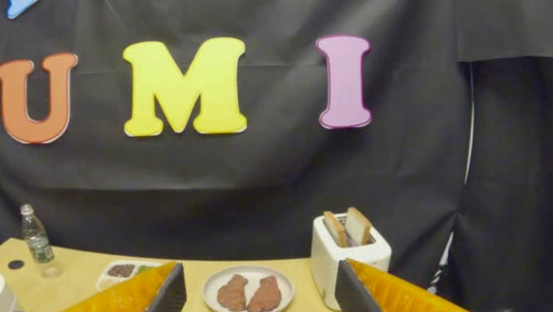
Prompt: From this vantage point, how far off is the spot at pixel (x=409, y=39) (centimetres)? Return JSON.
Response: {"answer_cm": 85.9}

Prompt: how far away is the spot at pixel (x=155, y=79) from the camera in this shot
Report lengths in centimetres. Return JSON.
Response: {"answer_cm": 78.6}

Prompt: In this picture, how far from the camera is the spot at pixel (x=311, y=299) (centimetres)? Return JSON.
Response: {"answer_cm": 59.3}

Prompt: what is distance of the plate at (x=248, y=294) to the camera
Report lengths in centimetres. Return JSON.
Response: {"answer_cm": 60.0}

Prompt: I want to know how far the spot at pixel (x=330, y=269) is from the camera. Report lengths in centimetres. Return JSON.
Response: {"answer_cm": 54.0}

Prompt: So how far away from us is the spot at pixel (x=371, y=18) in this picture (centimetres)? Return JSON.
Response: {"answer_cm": 83.2}

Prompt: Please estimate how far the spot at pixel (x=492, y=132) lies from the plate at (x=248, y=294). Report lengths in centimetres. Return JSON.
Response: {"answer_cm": 88.5}

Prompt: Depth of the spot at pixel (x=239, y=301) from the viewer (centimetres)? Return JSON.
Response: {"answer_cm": 56.7}

